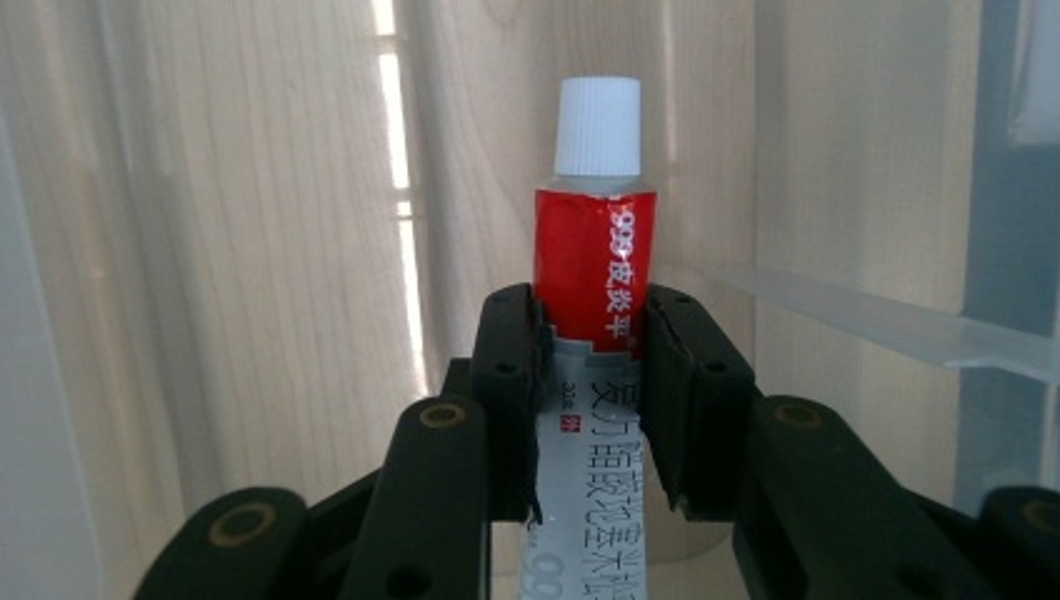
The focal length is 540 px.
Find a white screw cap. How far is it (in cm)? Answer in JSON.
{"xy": [598, 141], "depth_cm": 9.4}
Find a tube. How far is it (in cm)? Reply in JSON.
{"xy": [583, 553], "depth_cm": 10.4}
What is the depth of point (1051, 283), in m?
0.165
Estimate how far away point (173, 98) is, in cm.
14.6
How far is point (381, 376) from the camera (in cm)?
16.2
